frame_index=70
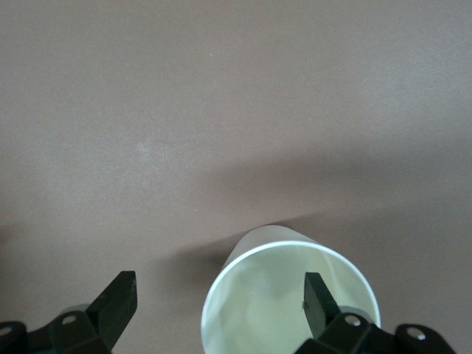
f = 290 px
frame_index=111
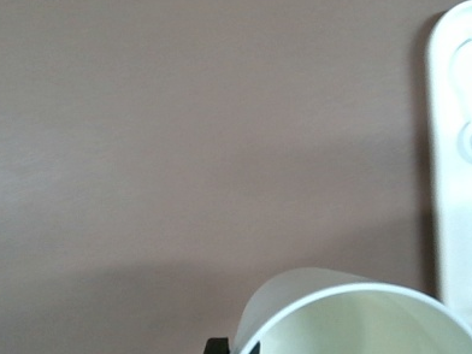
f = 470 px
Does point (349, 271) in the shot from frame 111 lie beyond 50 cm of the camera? No
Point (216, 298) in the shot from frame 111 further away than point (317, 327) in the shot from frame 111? Yes
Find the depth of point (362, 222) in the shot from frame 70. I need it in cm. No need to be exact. 20
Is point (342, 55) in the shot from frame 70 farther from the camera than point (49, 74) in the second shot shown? No
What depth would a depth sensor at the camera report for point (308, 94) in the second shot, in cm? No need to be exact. 30
